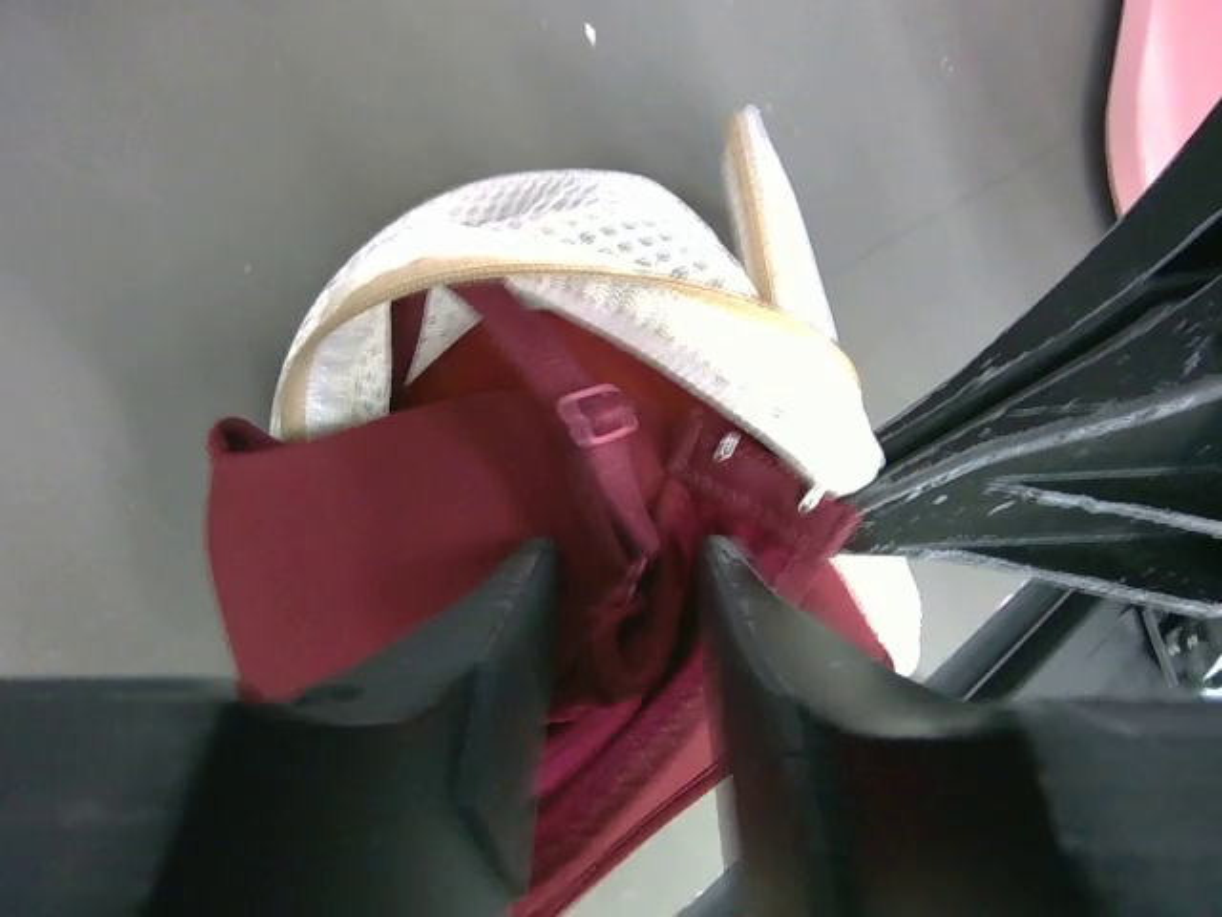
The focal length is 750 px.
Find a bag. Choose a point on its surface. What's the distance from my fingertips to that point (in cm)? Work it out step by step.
Where the fingertips would meet: at (625, 556), depth ≈ 14.9 cm
Bag: at (634, 409), depth ≈ 15.2 cm
Ahead = object depth - fingertip depth = 15.2 - 14.9 = 0.3 cm
Right of the fingertips ≈ 0.2 cm
Down from the fingertips ≈ -2.9 cm
Straight-line distance = sqrt(ahead^2 + right^2 + down^2) = sqrt(0.3^2 + 0.2^2 + (-2.9)^2) = 2.9 cm
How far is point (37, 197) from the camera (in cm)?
19.4
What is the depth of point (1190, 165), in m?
0.118
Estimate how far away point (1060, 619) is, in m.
0.386
